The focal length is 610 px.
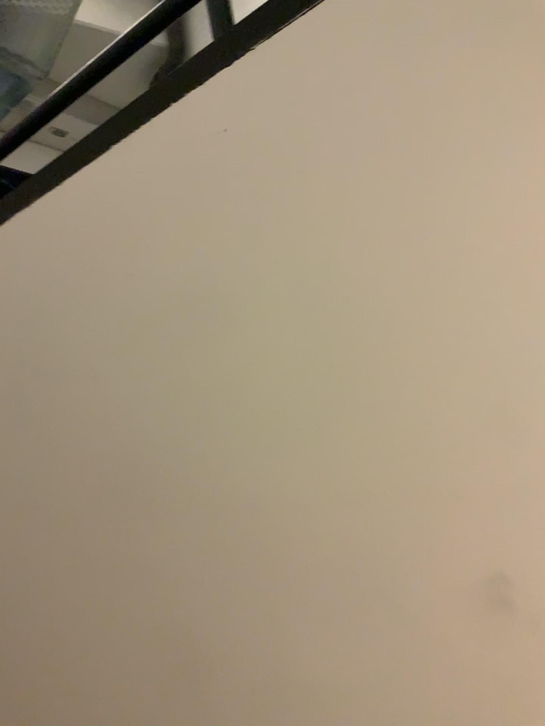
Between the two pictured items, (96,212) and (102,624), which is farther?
(96,212)

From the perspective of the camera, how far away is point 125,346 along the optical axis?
2.82 ft

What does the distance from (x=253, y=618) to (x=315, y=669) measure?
0.09 m

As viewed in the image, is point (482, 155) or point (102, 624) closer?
point (482, 155)

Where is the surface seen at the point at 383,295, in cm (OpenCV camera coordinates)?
(12, -6, 63)

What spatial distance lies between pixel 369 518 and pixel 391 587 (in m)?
0.07

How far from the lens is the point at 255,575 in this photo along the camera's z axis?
70 cm

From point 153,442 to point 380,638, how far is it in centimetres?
38

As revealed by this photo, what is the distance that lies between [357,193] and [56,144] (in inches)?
29.6

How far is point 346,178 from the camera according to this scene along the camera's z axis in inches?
26.5

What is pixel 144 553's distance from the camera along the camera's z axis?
80 cm

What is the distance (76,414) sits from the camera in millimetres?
916

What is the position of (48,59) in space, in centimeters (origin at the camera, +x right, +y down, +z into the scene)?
(-160, -212, 435)

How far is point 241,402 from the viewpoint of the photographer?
73 cm

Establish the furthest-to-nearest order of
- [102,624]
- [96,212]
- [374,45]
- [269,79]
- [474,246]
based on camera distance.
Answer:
[96,212] > [102,624] > [269,79] > [374,45] > [474,246]

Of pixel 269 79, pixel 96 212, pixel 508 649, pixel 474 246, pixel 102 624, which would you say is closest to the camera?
pixel 508 649

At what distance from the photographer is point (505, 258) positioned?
0.56 m

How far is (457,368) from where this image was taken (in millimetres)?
582

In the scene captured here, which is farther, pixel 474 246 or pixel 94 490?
pixel 94 490

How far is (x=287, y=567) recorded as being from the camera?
67 centimetres

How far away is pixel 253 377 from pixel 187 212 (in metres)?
0.25

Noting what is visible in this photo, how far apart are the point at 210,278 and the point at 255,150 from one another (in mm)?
168

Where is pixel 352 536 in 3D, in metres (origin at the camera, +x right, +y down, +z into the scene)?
(0.08, 0.19, 0.63)
